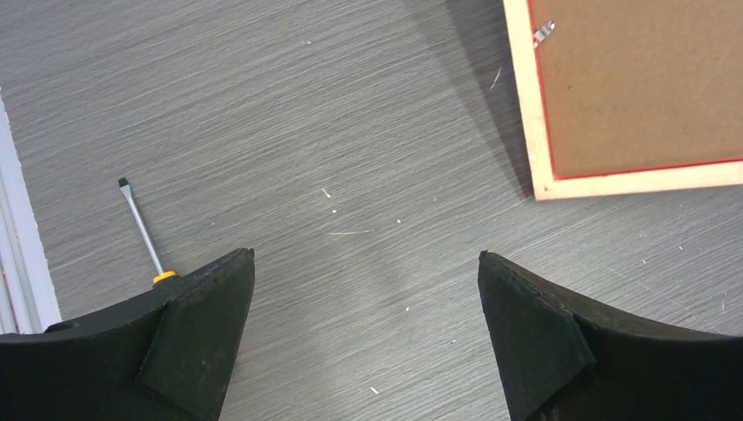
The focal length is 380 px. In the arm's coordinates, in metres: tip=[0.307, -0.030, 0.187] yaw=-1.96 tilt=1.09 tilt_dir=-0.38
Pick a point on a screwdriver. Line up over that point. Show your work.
Screwdriver: at (163, 274)
Where the gripper would land: (372, 277)
Offset right in the picture ~ -0.172 m
Offset up in the picture ~ 0.003 m
Picture right, in the arm's axes = (cos(yaw), sin(yaw)) = (cos(-1.96), sin(-1.96)) = (-0.379, -0.925)
Picture up, in the arm's axes = (-sin(yaw), cos(yaw)) = (0.925, -0.379)
Move = offset right * picture right + offset up * picture up = -0.172 * (-0.379, -0.925) + 0.003 * (0.925, -0.379) = (0.068, 0.158) m
Target = tip + move = (0.307, -0.030) + (0.068, 0.158) = (0.375, 0.128) m
Distance to move = sqrt(0.068**2 + 0.158**2) = 0.172 m
Lined up before moving (within 0.02 m)? 0.172 >= 0.02, so no
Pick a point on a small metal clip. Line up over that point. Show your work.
Small metal clip: at (548, 28)
Where the gripper would land: (372, 277)
Offset right in the picture ~ 0.126 m
Offset up in the picture ~ 0.170 m
Picture right, in the arm's axes = (cos(yaw), sin(yaw)) = (cos(-1.96), sin(-1.96)) = (-0.379, -0.925)
Picture up, in the arm's axes = (-sin(yaw), cos(yaw)) = (0.925, -0.379)
Move = offset right * picture right + offset up * picture up = 0.126 * (-0.379, -0.925) + 0.170 * (0.925, -0.379) = (0.109, -0.181) m
Target = tip + move = (0.307, -0.030) + (0.109, -0.181) = (0.416, -0.211) m
Distance to move = sqrt(0.109**2 + (-0.181)**2) = 0.211 m
Lined up before moving (within 0.02 m)? 0.211 >= 0.02, so no
